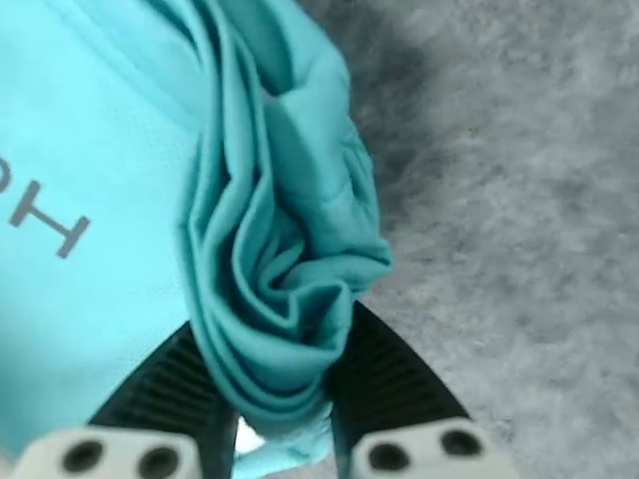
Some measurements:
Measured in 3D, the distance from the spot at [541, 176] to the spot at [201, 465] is 10 cm.
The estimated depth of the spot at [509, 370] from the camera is 15 cm.
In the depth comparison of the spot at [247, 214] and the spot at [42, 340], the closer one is the spot at [247, 214].
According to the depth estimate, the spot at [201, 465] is 8 cm from the camera.
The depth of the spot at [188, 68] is 10 cm.
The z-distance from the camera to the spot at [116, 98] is 12 cm.
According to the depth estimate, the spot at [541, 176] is 12 cm from the camera.
